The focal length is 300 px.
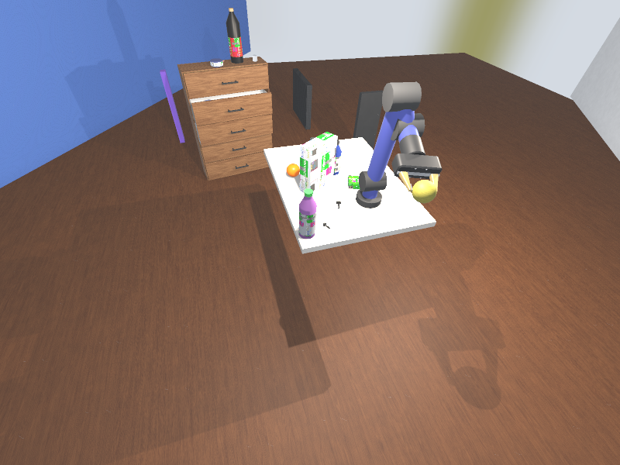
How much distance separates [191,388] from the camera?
140.1cm

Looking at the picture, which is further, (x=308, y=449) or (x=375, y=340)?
(x=375, y=340)

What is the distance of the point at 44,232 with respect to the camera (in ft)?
6.79

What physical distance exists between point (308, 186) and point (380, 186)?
11.79 inches

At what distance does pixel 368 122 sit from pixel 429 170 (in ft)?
5.87

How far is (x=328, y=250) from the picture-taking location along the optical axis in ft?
6.71

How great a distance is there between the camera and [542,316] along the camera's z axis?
1741 mm

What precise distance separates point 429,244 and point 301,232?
1339mm

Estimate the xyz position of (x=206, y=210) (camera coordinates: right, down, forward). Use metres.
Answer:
(-0.789, -0.169, 2.291)

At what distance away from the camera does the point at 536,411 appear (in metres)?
1.39

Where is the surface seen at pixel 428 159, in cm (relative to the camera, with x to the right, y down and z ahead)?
(35.7, -22.0, 90.1)

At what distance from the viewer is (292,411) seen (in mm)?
1350

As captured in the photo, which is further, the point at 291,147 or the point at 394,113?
the point at 291,147

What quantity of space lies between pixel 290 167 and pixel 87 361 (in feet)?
4.49

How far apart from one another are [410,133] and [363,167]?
552mm

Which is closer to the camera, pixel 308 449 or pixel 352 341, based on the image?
pixel 308 449

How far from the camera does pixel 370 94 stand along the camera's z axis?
7.709ft

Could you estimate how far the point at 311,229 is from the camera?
1.10m

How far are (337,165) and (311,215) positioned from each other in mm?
452

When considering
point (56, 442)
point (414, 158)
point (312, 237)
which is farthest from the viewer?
point (56, 442)

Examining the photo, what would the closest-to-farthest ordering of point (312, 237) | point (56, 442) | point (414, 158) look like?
1. point (414, 158)
2. point (312, 237)
3. point (56, 442)

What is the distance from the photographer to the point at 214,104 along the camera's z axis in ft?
6.92

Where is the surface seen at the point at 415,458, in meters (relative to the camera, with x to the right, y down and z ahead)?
(0.438, 0.935, 1.243)
